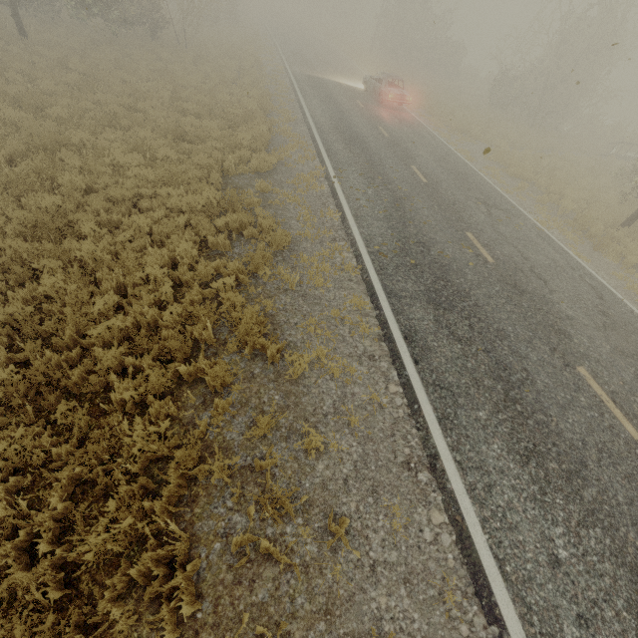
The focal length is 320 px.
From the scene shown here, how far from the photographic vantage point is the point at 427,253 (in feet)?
28.2

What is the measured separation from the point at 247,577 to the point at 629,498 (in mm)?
5505

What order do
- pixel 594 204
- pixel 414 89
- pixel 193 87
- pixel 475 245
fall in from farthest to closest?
pixel 414 89 > pixel 193 87 > pixel 594 204 > pixel 475 245

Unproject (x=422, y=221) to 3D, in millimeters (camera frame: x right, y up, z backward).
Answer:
(3174, 2990, -9812)

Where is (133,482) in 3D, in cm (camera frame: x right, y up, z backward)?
(-245, -216, -420)

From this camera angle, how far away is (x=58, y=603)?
3.34 meters

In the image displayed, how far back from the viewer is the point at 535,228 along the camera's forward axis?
1112 cm

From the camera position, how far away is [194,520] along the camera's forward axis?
3918mm

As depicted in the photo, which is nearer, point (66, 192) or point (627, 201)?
point (66, 192)

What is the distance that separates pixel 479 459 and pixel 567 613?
178 centimetres

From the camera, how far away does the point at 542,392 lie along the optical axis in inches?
231

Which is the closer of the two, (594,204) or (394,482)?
(394,482)

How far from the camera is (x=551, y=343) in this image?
684 centimetres

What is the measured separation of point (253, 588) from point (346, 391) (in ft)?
9.45

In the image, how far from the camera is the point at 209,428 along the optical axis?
15.3 ft

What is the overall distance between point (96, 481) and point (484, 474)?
5.36m

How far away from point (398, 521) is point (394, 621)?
3.19 feet

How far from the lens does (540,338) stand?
689cm

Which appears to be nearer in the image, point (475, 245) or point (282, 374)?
point (282, 374)

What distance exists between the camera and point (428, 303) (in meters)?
7.18

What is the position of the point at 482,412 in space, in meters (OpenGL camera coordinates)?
(2.78, -1.58, -5.40)

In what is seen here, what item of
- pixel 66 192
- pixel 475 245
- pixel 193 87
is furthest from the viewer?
pixel 193 87
